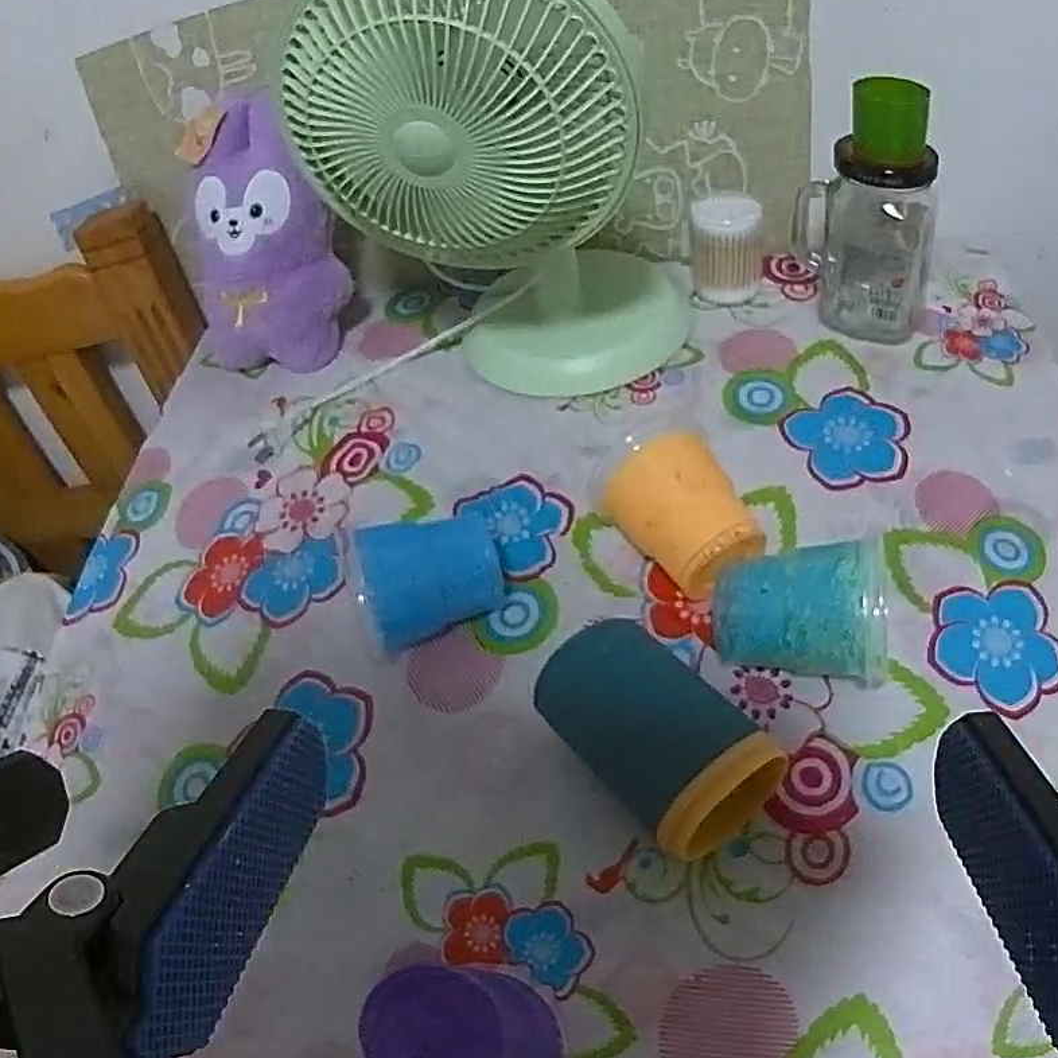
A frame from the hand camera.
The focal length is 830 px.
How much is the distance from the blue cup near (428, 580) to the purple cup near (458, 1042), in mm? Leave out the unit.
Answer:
230
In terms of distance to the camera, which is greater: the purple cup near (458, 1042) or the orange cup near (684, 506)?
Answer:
orange cup
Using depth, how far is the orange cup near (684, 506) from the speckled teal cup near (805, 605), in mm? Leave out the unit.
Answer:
86
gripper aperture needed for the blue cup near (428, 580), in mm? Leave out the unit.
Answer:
73
